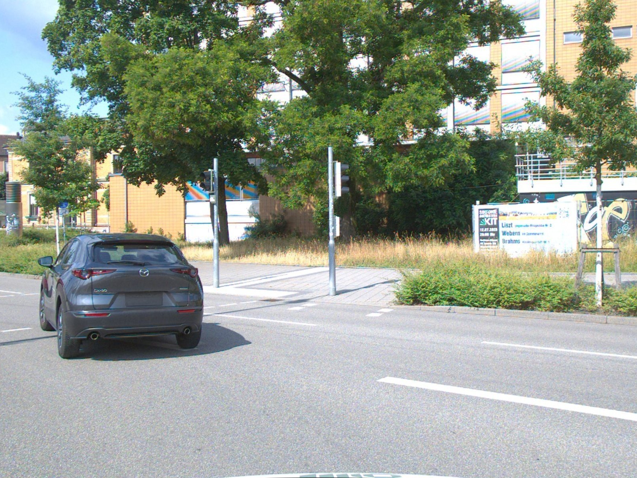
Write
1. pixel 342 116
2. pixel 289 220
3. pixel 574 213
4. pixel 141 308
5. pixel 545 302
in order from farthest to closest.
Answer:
pixel 289 220, pixel 342 116, pixel 574 213, pixel 545 302, pixel 141 308

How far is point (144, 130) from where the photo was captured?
23270 millimetres

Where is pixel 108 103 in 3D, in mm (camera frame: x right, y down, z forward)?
(-10855, -6688, 33190)

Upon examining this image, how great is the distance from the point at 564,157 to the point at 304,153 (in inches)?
521

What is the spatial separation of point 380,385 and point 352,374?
0.58 m

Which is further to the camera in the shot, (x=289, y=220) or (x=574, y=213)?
(x=289, y=220)

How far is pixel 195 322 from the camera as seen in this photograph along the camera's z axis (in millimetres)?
7784

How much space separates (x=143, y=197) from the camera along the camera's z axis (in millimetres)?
45465

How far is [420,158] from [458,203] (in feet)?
19.9

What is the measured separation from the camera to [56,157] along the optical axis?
22892 millimetres

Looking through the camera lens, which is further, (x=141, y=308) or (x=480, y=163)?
(x=480, y=163)

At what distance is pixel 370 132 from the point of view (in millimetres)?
25209

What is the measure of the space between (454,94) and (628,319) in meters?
20.1

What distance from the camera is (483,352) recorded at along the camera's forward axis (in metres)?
8.59

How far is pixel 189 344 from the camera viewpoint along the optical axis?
8058 millimetres

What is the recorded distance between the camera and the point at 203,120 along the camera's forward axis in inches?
917

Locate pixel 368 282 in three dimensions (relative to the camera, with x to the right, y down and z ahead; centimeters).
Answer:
(138, 115, 1778)

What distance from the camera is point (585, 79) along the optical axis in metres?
11.9

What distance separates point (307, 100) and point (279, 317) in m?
15.0

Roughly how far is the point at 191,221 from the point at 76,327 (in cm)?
3720

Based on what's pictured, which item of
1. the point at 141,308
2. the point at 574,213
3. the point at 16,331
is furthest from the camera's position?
the point at 574,213

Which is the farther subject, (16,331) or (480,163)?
(480,163)

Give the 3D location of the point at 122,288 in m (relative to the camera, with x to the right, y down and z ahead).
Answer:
(-2.28, 0.55, 7.46)
